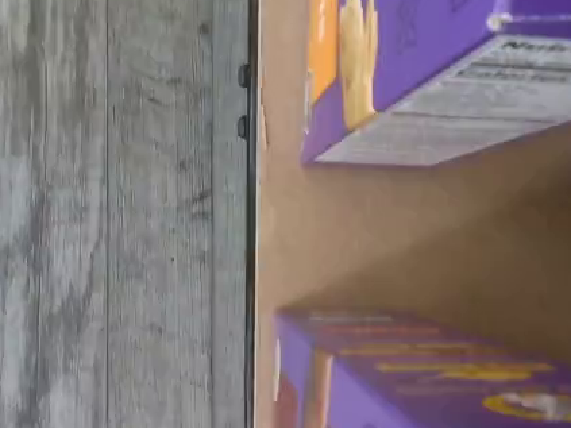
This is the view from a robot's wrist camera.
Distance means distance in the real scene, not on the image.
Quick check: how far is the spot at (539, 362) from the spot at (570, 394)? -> 39 mm
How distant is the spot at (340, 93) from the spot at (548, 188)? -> 131 mm
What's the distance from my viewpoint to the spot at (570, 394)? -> 137 mm
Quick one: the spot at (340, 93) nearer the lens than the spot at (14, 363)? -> Yes
